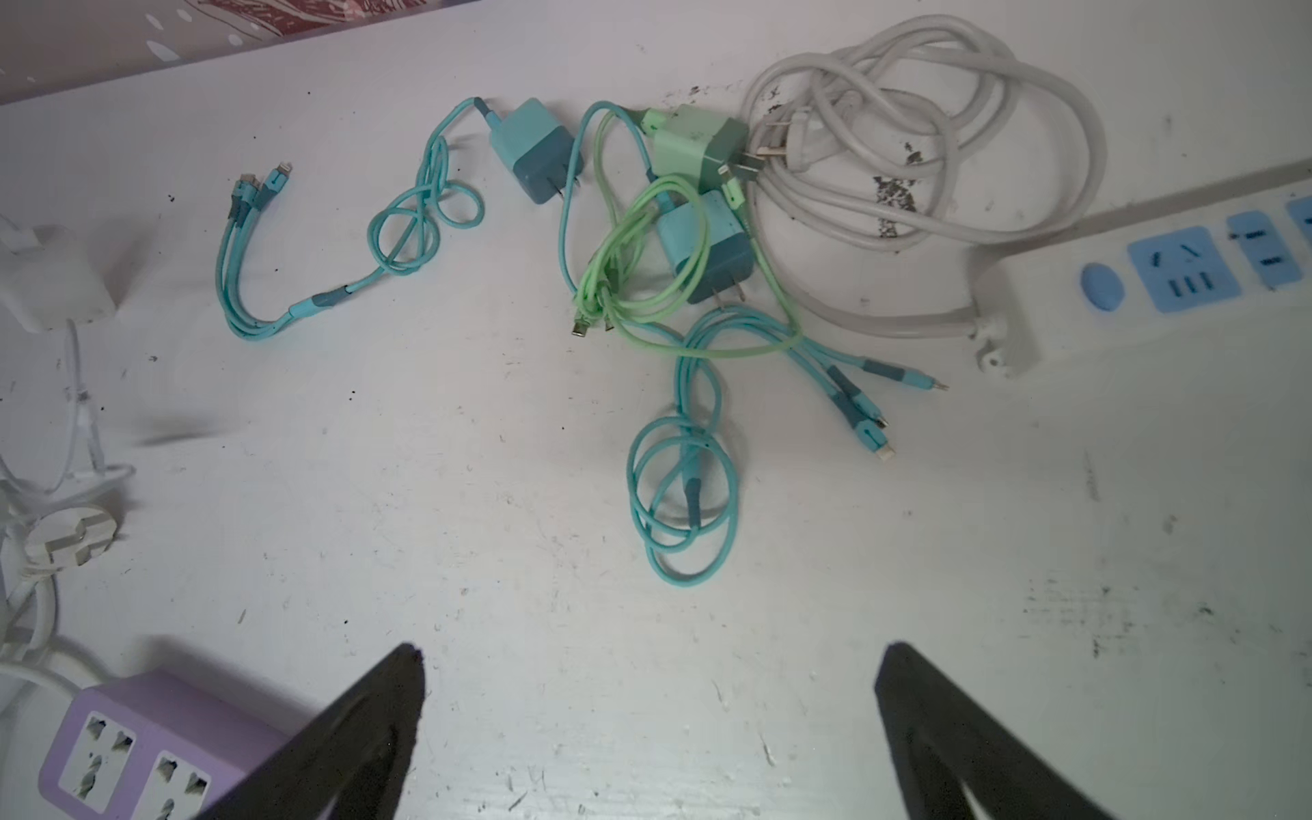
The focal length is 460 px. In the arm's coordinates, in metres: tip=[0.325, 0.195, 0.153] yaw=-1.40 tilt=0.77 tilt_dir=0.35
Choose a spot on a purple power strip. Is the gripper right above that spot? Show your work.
Purple power strip: pixel (166, 721)
Spot straight below the gripper: (697, 595)
Error right in the image ≈ -0.265 m
Error up in the image ≈ -0.056 m
Image right, in the arm's axes = (cos(yaw), sin(yaw)) = (cos(-1.40), sin(-1.40)) = (0.170, -0.985)
Image up, in the arm's axes = (-sin(yaw), cos(yaw)) = (0.985, 0.170)
Move = error right · image right + error up · image up = -0.265 · (0.170, -0.985) + (-0.056) · (0.985, 0.170) = (-0.100, 0.252) m
New position = tip + move = (0.325, 0.195) + (-0.100, 0.252) = (0.225, 0.447) m
Length of the move = √((-0.100)² + 0.252²) = 0.271 m
Lined up (within 0.02 m)? 0.271 ≥ 0.02, so no
